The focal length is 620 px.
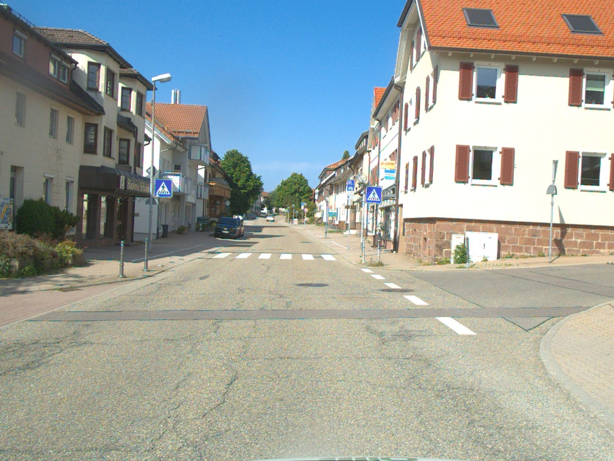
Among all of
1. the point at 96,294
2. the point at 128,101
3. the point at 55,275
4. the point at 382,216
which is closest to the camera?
the point at 96,294

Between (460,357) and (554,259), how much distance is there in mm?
15116

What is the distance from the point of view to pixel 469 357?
699 centimetres

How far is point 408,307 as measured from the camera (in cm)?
1107

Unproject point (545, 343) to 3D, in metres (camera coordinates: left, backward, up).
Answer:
(-3.02, -7.76, -1.37)

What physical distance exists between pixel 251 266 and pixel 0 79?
1022cm

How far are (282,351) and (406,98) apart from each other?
25278 mm

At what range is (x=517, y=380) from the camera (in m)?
6.02

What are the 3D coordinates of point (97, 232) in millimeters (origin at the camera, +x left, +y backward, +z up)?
(10566, -31829, -96)

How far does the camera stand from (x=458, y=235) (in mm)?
22128

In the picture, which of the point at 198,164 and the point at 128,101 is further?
the point at 198,164

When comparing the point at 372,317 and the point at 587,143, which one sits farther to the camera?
the point at 587,143

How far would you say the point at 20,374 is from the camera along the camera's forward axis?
626 cm

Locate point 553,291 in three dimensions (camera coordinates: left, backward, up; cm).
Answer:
(-539, -1333, -127)

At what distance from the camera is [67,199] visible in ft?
92.0

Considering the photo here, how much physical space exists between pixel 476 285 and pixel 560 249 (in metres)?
9.23

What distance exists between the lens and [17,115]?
22987mm

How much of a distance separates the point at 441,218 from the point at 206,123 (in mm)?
35912

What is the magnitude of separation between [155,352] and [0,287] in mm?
9134

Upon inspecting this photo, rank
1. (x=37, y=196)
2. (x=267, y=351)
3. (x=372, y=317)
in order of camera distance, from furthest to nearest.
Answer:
(x=37, y=196), (x=372, y=317), (x=267, y=351)

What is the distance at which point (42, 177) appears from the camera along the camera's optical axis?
24.9 meters

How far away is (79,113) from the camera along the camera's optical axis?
92.3 ft

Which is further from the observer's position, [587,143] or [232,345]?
[587,143]
